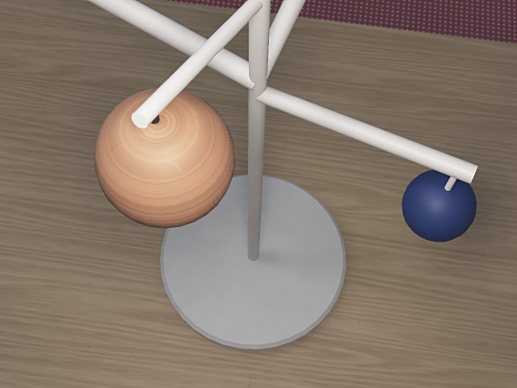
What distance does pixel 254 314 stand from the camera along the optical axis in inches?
23.31

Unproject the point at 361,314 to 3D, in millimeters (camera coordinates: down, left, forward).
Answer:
(100, -86, 608)

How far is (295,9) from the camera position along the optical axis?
14.78 inches

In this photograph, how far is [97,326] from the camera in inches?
23.63

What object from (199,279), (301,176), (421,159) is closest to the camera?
(421,159)

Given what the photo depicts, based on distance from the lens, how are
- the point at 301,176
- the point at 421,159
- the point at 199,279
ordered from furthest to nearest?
the point at 301,176, the point at 199,279, the point at 421,159

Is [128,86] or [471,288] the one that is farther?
[128,86]

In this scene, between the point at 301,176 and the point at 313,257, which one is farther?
the point at 301,176

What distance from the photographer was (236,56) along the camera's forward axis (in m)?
0.379

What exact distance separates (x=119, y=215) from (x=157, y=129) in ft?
1.267

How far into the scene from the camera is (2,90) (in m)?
0.698

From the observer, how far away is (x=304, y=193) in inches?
25.19

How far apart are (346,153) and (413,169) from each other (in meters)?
0.063

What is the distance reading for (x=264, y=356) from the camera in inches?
23.29

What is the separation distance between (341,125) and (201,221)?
10.86 inches

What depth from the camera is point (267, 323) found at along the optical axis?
58.9 centimetres

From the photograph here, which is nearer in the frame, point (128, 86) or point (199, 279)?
point (199, 279)

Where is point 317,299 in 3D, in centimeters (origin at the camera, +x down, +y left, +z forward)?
(8.7, -4.9, 59.8)

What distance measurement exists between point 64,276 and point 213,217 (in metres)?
0.136

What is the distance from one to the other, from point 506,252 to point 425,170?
102mm

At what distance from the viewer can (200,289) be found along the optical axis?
60.0 cm

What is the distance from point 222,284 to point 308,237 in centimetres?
8.4

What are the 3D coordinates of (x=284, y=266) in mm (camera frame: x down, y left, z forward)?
(61, -22, 610)
